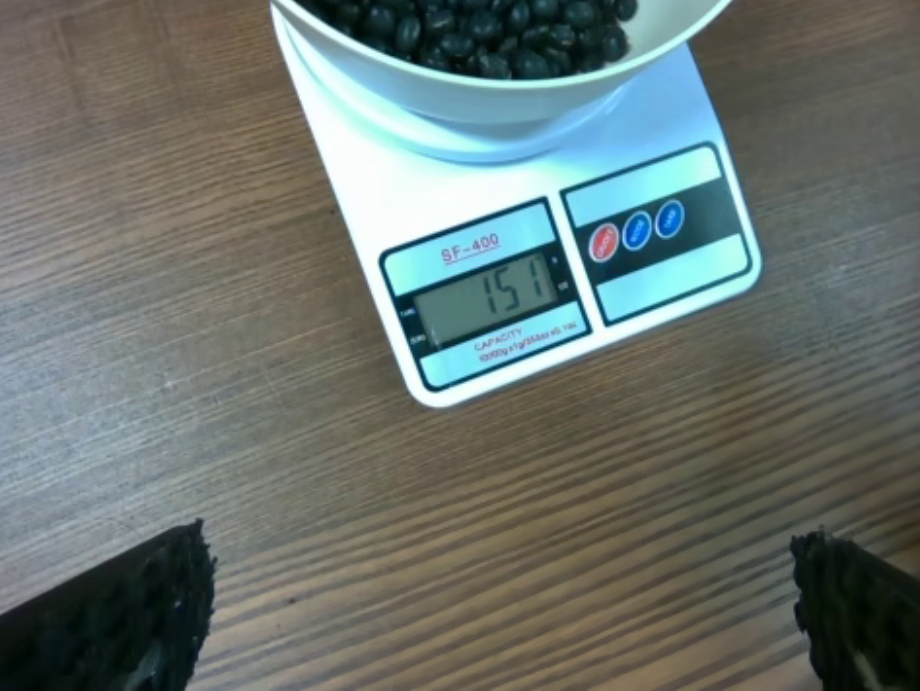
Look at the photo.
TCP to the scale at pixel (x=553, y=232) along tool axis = 6 inches
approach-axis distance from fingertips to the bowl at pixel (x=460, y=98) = 4 inches
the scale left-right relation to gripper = Right
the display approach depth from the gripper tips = 6 inches
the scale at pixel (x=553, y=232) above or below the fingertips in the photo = Above
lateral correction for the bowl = Left
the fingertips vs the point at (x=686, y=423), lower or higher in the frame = Lower
